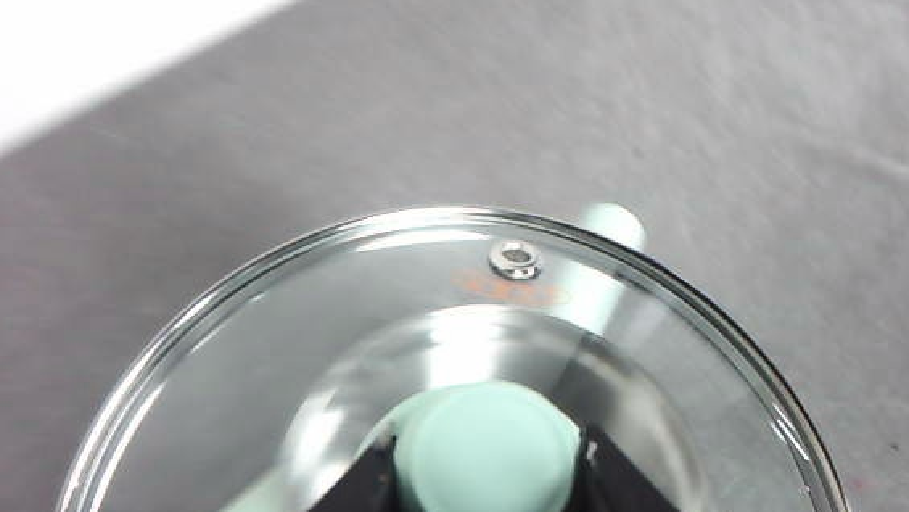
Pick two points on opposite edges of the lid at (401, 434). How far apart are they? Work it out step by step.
Real span ≈ 15.6 cm
Edge pixels: (89, 434), (814, 434)
Apparent span = 814 − 89 = 725 px
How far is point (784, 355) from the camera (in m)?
0.459
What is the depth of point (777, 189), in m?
0.526
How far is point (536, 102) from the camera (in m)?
0.547
